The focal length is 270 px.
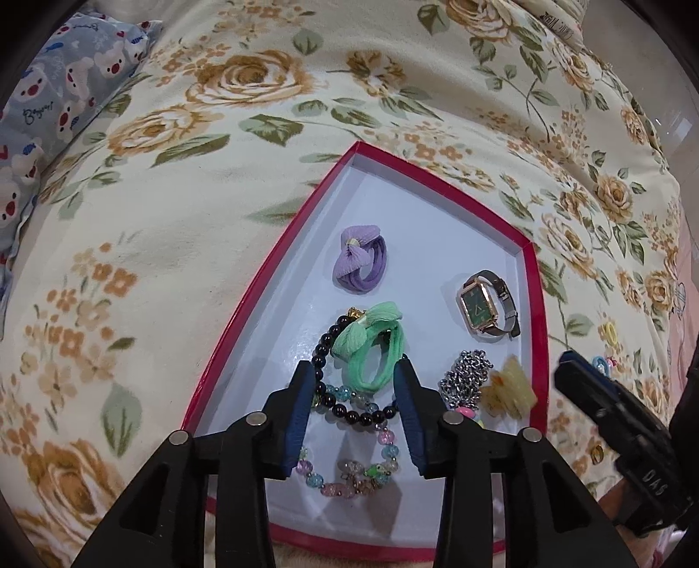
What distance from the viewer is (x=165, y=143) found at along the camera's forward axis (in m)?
0.220

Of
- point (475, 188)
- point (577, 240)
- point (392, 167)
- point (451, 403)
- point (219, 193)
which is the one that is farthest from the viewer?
point (577, 240)

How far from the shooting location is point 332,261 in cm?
18.6

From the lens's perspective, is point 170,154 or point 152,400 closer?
point 152,400

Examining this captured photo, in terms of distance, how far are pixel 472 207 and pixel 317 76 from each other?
0.303 metres

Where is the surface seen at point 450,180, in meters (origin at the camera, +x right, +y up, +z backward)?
(0.119, 0.147, -0.295)

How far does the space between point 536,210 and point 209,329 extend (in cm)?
43.4

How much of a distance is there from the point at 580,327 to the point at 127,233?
497 millimetres

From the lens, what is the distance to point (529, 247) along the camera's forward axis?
24.5 cm

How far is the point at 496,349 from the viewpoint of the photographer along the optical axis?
0.196 metres

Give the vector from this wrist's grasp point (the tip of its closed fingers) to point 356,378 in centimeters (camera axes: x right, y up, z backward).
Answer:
(0.2, -0.9, -1.4)

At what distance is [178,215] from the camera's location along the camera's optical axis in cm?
18.5

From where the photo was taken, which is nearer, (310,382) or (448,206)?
(310,382)

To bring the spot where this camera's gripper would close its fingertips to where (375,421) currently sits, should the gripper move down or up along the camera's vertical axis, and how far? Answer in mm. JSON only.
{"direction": "down", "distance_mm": 32}

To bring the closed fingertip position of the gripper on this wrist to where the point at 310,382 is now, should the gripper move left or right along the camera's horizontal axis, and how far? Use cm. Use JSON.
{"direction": "left", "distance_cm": 1.9}

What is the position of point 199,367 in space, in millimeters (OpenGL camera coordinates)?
(-96, -42, -144)

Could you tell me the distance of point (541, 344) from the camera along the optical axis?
0.185 metres

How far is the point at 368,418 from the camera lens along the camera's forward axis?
5.29 inches

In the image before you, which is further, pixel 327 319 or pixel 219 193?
pixel 219 193

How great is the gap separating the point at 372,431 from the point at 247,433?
88 millimetres

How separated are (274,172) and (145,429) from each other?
0.241 meters

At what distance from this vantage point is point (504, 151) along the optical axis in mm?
372

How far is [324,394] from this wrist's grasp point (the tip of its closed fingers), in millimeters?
23

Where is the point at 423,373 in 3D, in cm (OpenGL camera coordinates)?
(4.6, -4.9, -16.8)

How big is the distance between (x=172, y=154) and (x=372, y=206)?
23.1 centimetres

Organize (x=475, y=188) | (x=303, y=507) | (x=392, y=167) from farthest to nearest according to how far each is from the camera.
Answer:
1. (x=475, y=188)
2. (x=392, y=167)
3. (x=303, y=507)

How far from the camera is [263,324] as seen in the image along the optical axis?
15.1 cm
